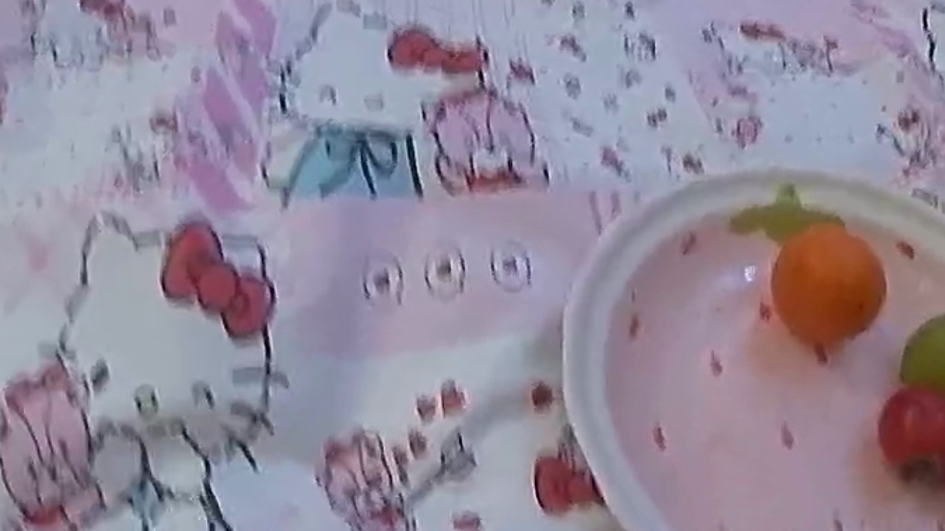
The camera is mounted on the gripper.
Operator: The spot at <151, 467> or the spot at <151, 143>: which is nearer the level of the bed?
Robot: the spot at <151, 467>
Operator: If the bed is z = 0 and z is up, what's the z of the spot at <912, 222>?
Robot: 0 mm
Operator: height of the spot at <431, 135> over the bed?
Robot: 15 mm
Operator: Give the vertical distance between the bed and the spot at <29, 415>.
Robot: 15 mm
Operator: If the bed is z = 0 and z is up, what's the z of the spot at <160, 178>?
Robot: 26 mm
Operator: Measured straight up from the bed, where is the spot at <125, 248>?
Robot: 23 mm
